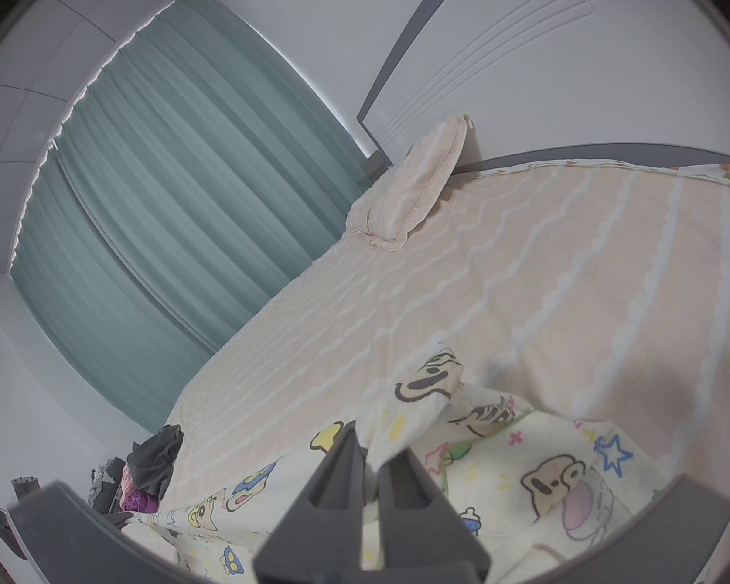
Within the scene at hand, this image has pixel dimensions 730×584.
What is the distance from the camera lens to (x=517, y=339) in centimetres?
17.7

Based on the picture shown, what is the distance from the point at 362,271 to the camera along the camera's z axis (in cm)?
56.9

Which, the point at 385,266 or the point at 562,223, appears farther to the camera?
the point at 385,266

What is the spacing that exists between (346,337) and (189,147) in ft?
5.327

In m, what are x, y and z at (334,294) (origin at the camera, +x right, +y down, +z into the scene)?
(-0.080, 0.005, 0.586)

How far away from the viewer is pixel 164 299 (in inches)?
51.12

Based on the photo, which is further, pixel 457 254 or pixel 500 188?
pixel 500 188

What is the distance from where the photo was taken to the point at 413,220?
0.549 m

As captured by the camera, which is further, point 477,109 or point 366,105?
point 366,105

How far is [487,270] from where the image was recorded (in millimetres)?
272

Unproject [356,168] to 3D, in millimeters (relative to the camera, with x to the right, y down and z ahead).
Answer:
(-54, -827, 1416)

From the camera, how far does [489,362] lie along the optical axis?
0.182 m

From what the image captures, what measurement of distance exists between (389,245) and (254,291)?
1.227 meters

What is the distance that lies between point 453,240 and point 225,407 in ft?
2.234

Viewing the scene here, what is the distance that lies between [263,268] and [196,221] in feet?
1.817

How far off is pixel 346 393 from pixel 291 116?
5.284 feet

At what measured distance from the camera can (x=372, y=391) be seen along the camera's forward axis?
25.0 centimetres

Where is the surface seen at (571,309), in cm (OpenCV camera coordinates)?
(18.4, 1.2, 15.7)

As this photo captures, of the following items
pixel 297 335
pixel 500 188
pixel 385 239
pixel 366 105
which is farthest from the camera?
pixel 366 105

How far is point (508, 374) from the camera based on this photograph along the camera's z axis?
0.527 ft

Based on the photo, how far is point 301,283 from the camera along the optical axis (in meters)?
0.990

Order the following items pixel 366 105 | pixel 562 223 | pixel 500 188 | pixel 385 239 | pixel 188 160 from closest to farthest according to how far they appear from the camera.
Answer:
pixel 562 223
pixel 500 188
pixel 385 239
pixel 366 105
pixel 188 160

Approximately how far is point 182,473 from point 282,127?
1.719 m
